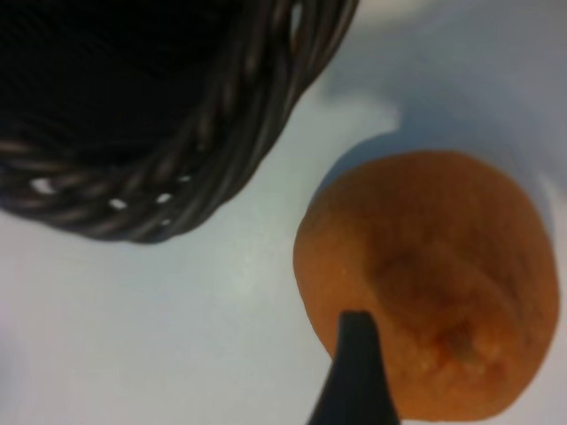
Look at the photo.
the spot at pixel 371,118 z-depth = 6.6 inches
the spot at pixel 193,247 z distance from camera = 7.2 inches
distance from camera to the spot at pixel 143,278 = 7.4 inches
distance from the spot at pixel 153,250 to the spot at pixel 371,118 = 4.0 inches
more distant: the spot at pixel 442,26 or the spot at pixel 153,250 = the spot at pixel 153,250
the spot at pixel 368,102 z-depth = 6.6 inches
